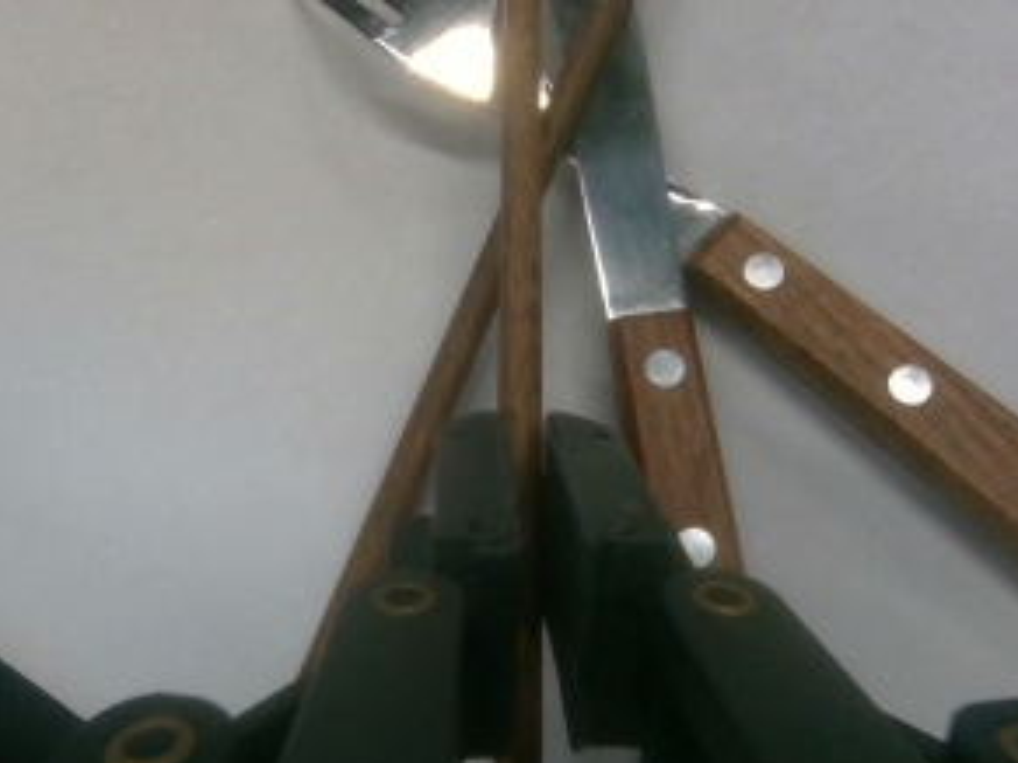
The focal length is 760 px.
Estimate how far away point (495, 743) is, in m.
0.074
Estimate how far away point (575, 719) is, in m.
0.078
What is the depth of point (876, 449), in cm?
11.8
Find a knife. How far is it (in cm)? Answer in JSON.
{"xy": [617, 141], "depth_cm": 12.7}
